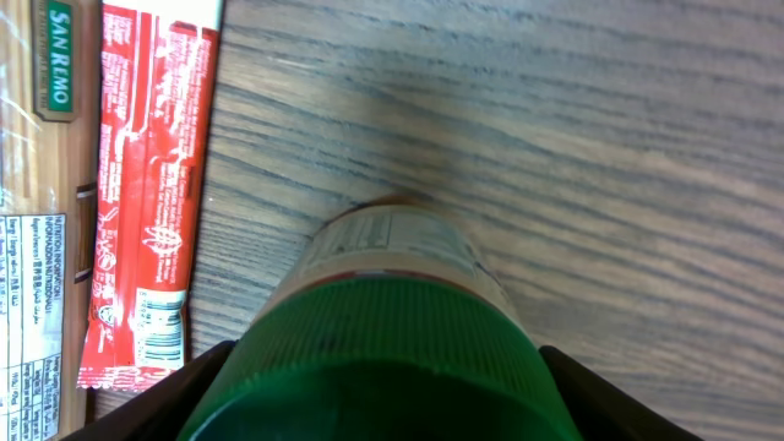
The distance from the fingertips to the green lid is 42 mm.
